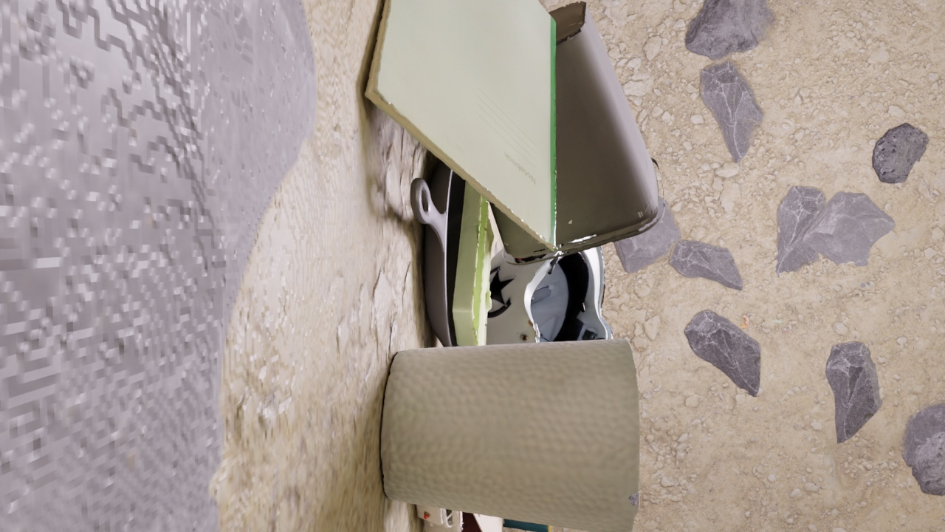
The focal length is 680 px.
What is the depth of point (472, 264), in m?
0.671
